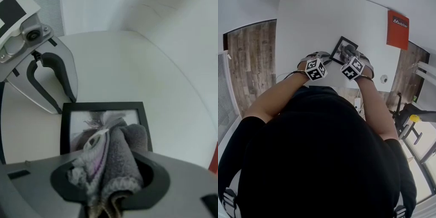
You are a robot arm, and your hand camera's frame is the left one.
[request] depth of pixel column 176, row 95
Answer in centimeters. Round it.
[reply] The depth is 21 centimetres.
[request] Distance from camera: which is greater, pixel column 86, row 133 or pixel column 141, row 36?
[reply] My answer is pixel column 141, row 36.
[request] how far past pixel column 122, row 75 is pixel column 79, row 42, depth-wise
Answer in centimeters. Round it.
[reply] 4 centimetres behind.
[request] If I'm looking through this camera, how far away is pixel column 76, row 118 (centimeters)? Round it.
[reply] It's about 15 centimetres away.
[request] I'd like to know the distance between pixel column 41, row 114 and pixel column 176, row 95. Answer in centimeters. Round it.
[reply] It's about 35 centimetres.
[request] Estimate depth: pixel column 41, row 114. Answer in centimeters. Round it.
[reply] It's about 14 centimetres away.
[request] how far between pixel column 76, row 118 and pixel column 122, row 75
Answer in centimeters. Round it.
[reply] My estimate is 15 centimetres.
